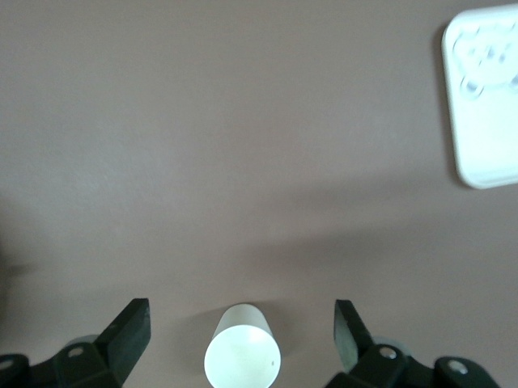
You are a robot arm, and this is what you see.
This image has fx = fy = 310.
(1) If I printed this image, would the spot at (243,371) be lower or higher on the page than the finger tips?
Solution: lower
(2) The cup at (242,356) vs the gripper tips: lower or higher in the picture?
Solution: lower
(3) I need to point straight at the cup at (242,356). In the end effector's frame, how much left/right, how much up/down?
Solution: left 1.0cm / down 11.6cm
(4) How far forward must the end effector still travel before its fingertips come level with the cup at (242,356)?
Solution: around 14.8cm
